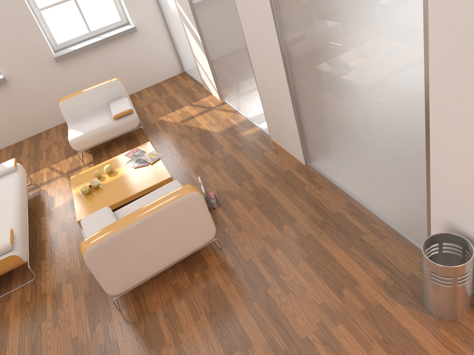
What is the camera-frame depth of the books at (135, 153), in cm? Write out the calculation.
Edge pixels: (124, 155), (146, 151)
Actual size across the line of sight ≈ 25.2 cm
Apparent size = √((146 − 124)² + (155 − 151)²) = 22 px
Focal length ≈ 410 px
Depth = focal length × actual size ÷ apparent size = 410 × 25.2 ÷ 22 = 469.6 cm
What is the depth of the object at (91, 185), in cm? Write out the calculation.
Edge pixels: (80, 192), (99, 180)
Actual size across the line of sight ≈ 24.3 cm
Apparent size = √((99 − 80)² + (192 − 180)²) = 22 px
Depth = focal length × actual size ÷ apparent size = 410 × 24.3 ÷ 22 = 452.9 cm
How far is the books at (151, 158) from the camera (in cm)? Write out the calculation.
Edge pixels: (141, 157), (162, 155)
Actual size across the line of sight ≈ 24.3 cm
Apparent size = √((162 − 141)² + (157 − 155)²) = 21 px
Depth = focal length × actual size ÷ apparent size = 410 × 24.3 ÷ 21 = 474.4 cm
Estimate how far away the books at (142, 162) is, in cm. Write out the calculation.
Edge pixels: (134, 167), (148, 163)
Actual size across the line of sight ≈ 16.6 cm
Apparent size = √((148 − 134)² + (167 − 163)²) = 15 px
Depth = focal length × actual size ÷ apparent size = 410 × 16.6 ÷ 15 = 453.7 cm
